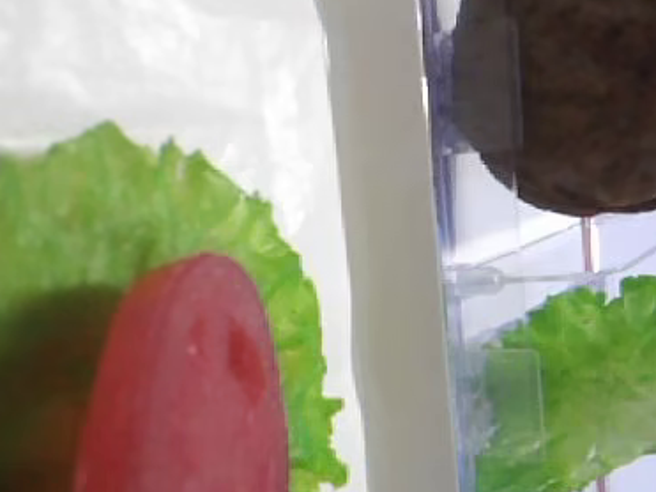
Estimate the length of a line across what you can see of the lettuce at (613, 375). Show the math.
Physical size ≈ 6.5 cm
Edges: (575, 291), (649, 454)
Apparent size = sqrt((649 - 575)^2 + (454 - 291)^2) = 179 px
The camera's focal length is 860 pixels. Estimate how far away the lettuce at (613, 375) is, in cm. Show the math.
Distance from the camera = focal length * physical size / apparent size = 860 * 6.5 / 179 = 31.2 cm
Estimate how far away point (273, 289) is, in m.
0.180
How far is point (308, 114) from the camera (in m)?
0.221
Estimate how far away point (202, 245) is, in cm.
16.3
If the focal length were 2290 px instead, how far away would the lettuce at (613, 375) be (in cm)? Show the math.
Distance from the camera = focal length * physical size / apparent size = 2290 * 6.5 / 179 = 83.2 cm
